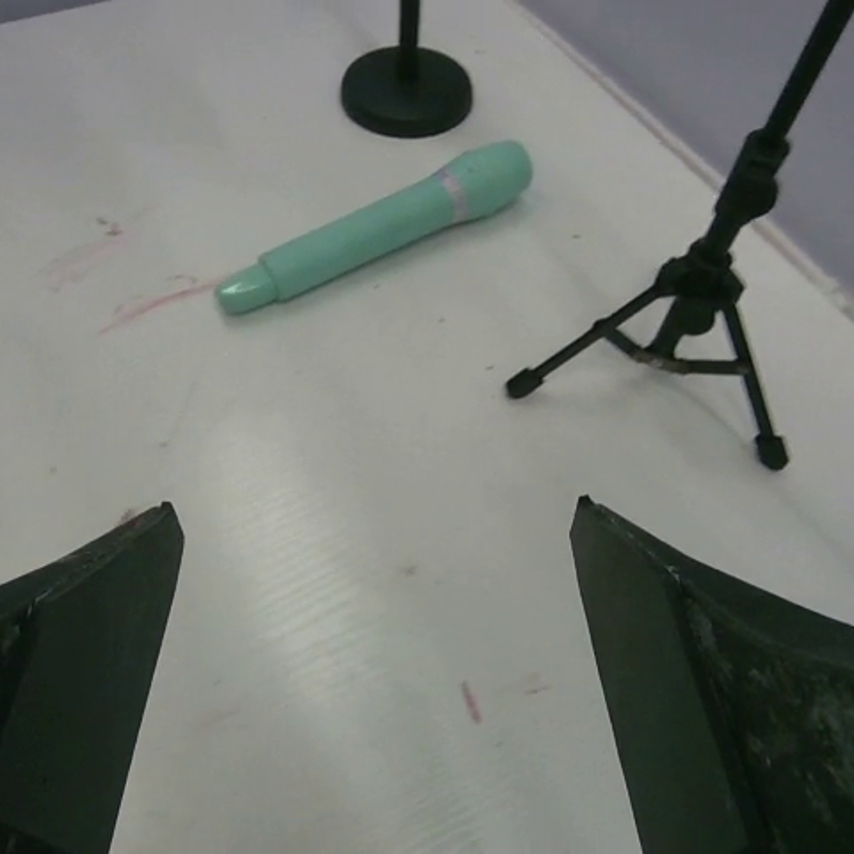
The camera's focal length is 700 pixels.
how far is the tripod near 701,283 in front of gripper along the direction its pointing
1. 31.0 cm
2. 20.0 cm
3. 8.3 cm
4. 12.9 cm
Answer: 2.
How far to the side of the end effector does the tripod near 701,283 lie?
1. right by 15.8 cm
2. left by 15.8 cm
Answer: 1.
